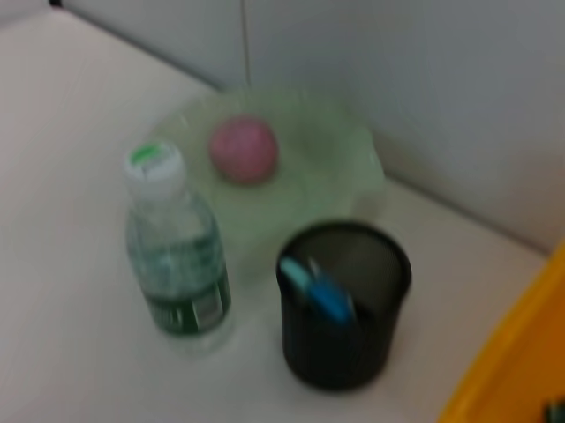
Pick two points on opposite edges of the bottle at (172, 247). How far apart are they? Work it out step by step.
Actual span: about 5.6 cm
Opposite edges: (129, 256), (220, 238)
Span in the image = sqrt((220 - 129)^2 + (256 - 238)^2) = 93 px
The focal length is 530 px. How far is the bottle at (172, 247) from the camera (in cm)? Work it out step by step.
Distance = focal length * actual span / span in the image = 530 * 5.6 / 93 = 31.9 cm
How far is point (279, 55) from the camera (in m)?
0.543
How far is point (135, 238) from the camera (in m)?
0.317
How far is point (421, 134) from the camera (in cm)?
47.7
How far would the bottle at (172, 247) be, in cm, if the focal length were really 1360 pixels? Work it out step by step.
Distance = focal length * actual span / span in the image = 1360 * 5.6 / 93 = 81.9 cm
